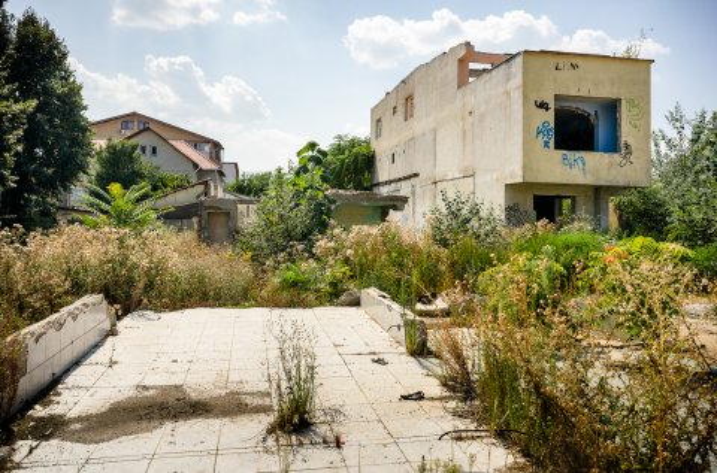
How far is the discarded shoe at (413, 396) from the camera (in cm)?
525.4
